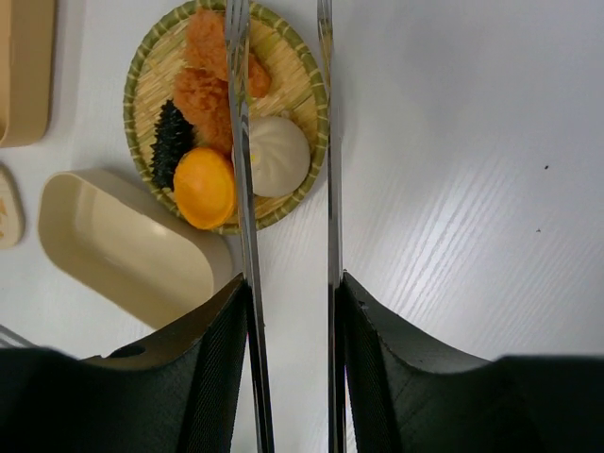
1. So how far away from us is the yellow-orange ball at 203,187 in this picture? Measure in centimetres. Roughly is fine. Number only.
29
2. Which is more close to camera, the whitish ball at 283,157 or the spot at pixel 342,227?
whitish ball at 283,157
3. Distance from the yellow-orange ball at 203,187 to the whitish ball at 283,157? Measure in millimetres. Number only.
74
